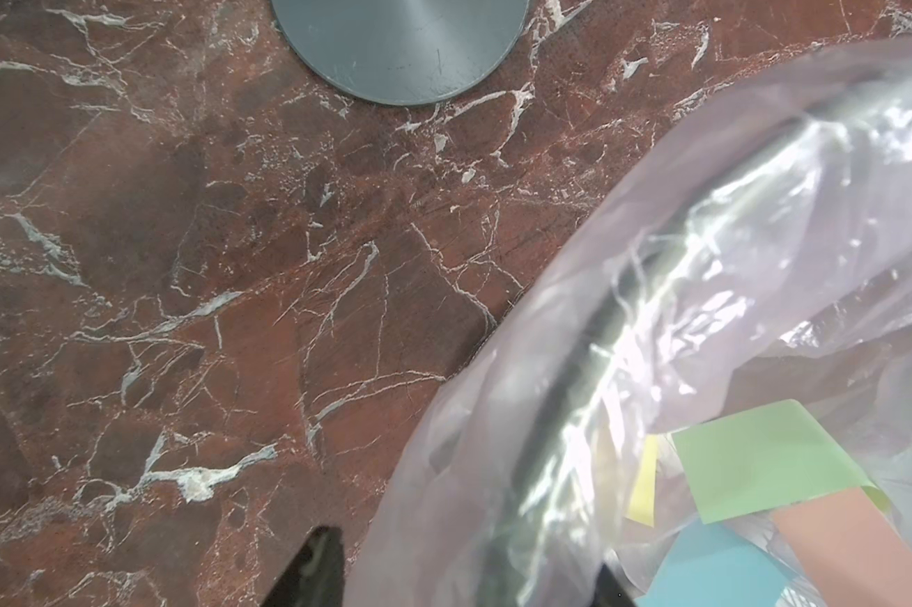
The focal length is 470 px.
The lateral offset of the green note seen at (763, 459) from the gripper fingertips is 13.8 cm right.
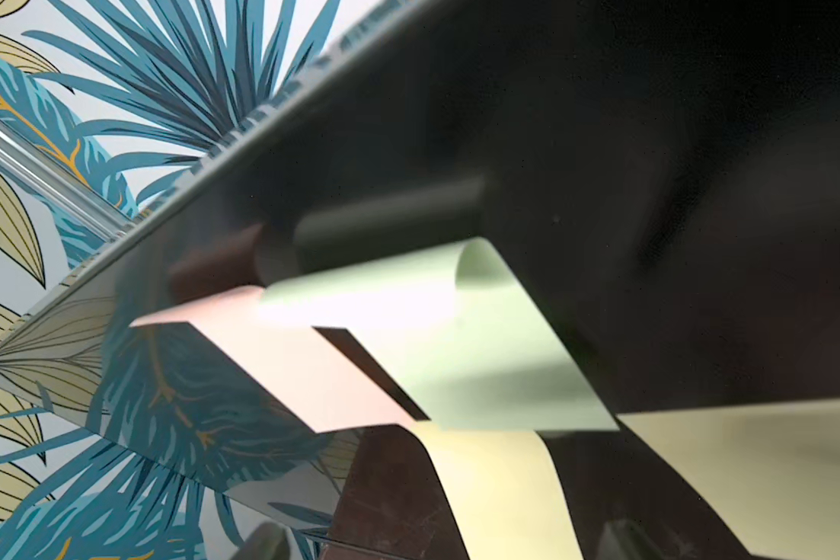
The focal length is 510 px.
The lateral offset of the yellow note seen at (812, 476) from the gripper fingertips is 8.2 cm right.
